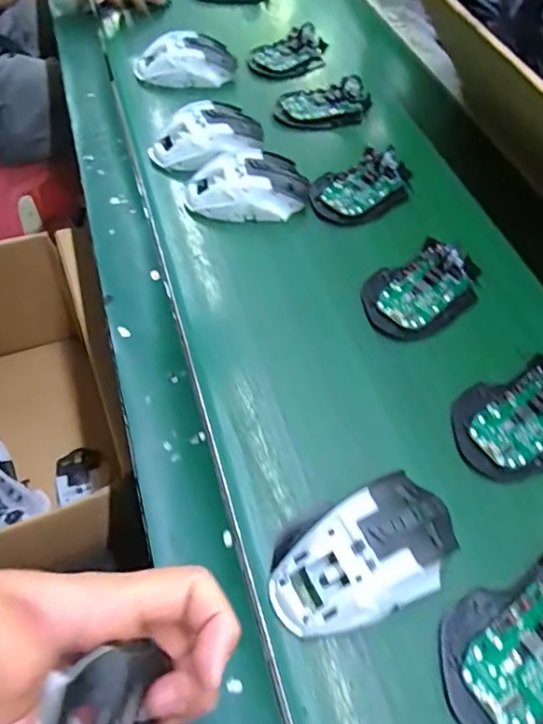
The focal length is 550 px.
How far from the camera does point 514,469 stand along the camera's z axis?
0.373 metres

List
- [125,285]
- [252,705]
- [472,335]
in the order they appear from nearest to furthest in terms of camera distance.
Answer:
[252,705]
[125,285]
[472,335]

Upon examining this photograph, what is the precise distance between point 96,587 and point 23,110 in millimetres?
929

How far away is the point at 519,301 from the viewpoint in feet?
2.189

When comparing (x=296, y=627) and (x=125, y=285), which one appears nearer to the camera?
(x=296, y=627)

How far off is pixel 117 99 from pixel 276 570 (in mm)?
531

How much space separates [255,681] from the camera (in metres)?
0.293

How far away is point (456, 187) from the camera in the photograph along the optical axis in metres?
0.628

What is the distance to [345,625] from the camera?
0.297 metres

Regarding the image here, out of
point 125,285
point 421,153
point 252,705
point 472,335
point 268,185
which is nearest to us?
point 252,705

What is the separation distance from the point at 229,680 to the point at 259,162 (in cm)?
41.1

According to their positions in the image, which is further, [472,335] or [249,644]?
[472,335]

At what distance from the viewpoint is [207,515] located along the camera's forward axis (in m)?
0.335

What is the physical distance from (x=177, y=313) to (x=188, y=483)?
5.99 inches

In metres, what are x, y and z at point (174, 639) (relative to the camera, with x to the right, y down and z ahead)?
(-0.040, 0.115, 0.225)

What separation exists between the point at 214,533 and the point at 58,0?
72.5 centimetres

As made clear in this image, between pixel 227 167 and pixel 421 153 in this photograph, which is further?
pixel 421 153

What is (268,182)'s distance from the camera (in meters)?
0.490

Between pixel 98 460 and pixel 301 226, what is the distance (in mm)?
402

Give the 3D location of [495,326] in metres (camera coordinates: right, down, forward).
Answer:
(0.273, -0.044, 0.664)

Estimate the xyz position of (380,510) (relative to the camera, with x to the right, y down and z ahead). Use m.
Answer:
(0.063, 0.087, 0.318)

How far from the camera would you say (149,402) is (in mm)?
382

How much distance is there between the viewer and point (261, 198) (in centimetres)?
49.5
